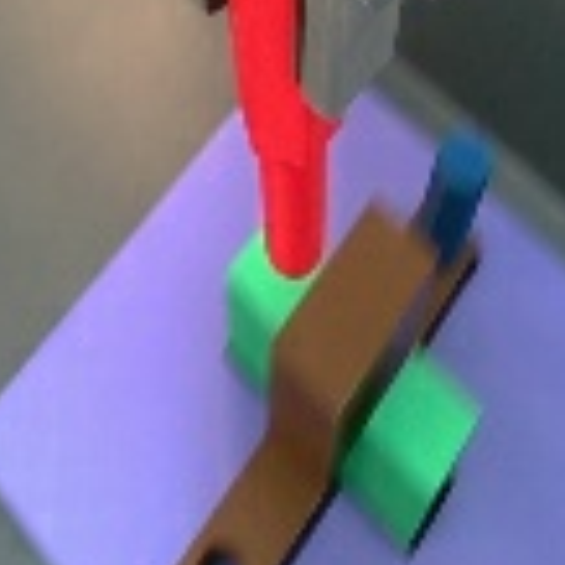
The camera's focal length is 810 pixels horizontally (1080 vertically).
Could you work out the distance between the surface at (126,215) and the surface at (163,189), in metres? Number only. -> 0.023
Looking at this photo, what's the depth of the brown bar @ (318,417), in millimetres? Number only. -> 288
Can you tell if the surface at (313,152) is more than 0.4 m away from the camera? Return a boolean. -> false
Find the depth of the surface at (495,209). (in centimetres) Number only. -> 39.8
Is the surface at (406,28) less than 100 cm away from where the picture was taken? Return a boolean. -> true
